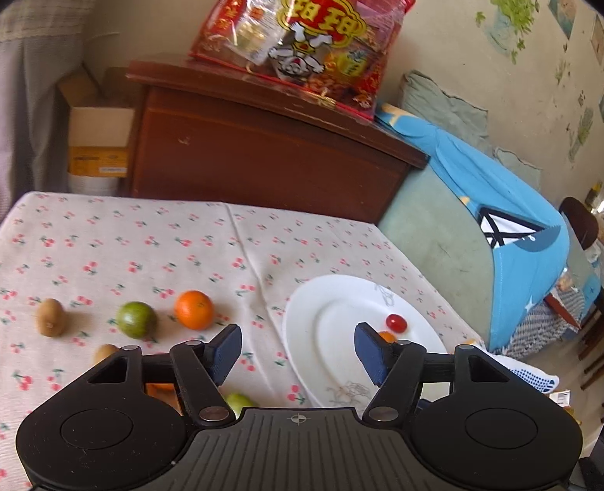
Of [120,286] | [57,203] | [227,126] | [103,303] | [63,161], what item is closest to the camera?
[103,303]

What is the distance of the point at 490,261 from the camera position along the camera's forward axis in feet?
1.164

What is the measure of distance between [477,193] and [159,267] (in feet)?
1.446

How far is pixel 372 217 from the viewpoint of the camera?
1.792 feet

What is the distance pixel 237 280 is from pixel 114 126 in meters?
0.359

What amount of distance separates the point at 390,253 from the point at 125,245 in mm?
400

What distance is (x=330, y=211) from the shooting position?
1.634ft

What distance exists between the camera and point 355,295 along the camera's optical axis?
1.095ft

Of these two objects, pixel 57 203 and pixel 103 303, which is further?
pixel 57 203

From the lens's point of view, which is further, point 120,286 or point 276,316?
point 276,316

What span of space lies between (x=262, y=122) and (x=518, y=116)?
1.250 m

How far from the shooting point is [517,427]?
43 millimetres

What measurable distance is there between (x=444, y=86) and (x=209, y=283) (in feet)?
3.146

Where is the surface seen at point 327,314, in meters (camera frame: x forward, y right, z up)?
(0.294, 0.027, -0.072)

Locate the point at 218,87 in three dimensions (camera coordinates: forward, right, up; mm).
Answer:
(300, -99, 189)

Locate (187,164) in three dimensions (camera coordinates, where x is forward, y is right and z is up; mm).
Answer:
(362, -155, 111)

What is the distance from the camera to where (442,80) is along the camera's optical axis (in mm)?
769

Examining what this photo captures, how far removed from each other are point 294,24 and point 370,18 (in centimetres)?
13.3

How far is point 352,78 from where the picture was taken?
48.8cm

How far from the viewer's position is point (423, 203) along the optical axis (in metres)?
0.481

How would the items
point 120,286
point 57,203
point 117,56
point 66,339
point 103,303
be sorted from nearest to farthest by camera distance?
point 66,339 < point 103,303 < point 120,286 < point 57,203 < point 117,56

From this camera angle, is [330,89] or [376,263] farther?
[330,89]

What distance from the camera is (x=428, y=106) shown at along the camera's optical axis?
2.112 ft
